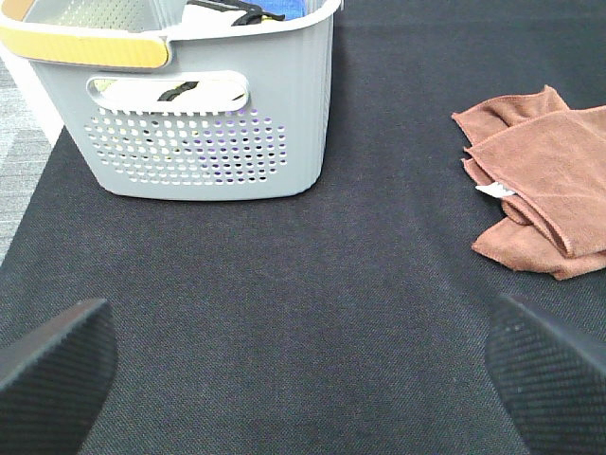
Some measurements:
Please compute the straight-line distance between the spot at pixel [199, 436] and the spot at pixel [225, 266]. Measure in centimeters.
Close to 13.8 centimeters.

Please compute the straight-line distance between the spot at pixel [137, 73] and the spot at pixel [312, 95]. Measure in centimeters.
Close to 13.3 centimeters.

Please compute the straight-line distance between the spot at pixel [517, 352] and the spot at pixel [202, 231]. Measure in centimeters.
Close to 36.0 centimeters.

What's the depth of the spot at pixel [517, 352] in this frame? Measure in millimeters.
Looks like 108 millimeters.

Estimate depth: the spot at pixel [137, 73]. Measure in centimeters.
It's 34.1 centimeters away.

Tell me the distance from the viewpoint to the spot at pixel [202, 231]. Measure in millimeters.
Close to 438 millimeters.

